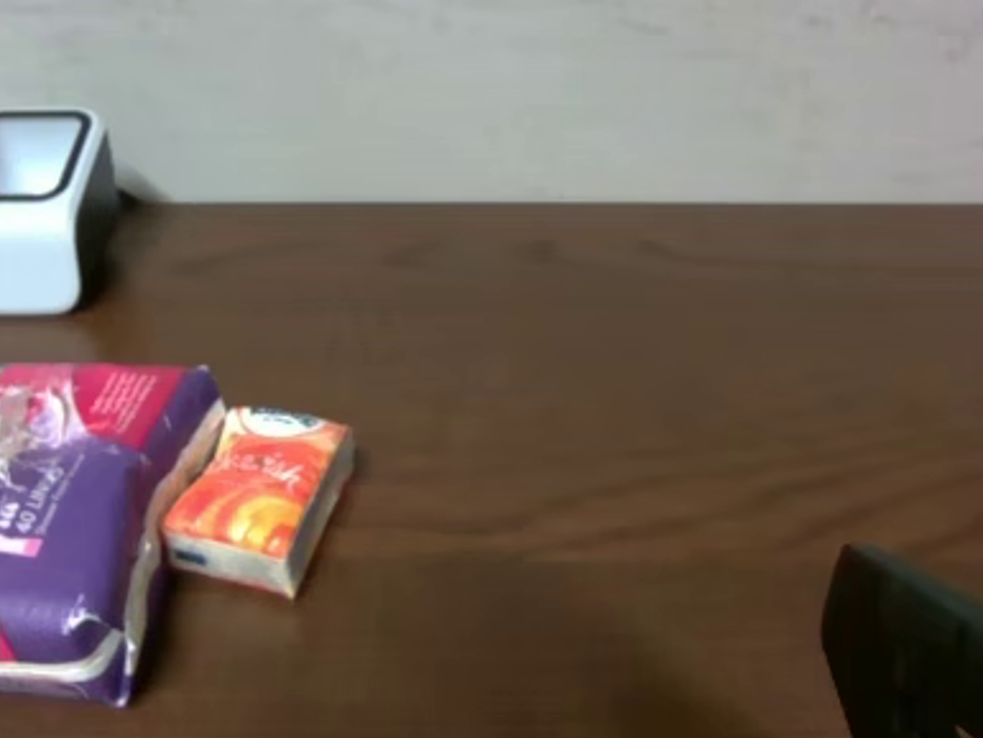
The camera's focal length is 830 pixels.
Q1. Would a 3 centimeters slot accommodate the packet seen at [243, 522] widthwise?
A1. No.

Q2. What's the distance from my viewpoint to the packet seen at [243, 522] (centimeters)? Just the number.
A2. 28.9

